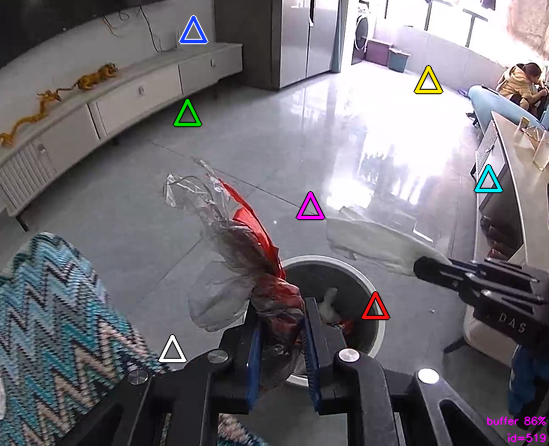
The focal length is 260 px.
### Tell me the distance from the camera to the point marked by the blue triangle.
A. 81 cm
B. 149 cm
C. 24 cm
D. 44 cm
B. 149 cm

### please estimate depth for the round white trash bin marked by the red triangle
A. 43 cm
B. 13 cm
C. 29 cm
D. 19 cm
A. 43 cm

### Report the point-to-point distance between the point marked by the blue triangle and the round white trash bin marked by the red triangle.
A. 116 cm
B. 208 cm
B. 208 cm

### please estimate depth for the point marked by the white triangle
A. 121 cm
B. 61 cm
B. 61 cm

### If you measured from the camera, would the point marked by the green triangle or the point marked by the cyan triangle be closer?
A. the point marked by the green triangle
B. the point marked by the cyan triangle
B. the point marked by the cyan triangle

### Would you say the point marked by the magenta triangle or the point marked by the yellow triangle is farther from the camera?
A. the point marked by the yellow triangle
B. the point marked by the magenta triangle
A. the point marked by the yellow triangle

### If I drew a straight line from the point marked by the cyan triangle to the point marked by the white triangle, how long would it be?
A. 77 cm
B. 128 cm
B. 128 cm

